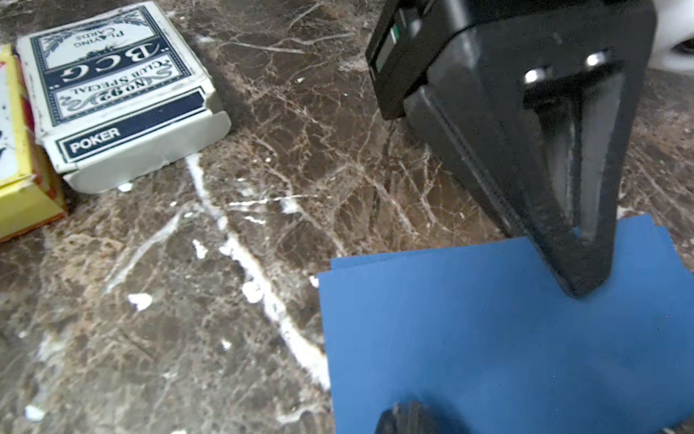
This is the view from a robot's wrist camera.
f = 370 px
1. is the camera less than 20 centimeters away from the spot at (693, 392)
Yep
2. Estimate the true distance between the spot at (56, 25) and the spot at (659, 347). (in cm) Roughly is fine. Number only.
35
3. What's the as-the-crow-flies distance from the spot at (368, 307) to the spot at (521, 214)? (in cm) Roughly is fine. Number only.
5
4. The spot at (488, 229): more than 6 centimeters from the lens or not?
Yep
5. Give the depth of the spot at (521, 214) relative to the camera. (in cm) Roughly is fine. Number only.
10
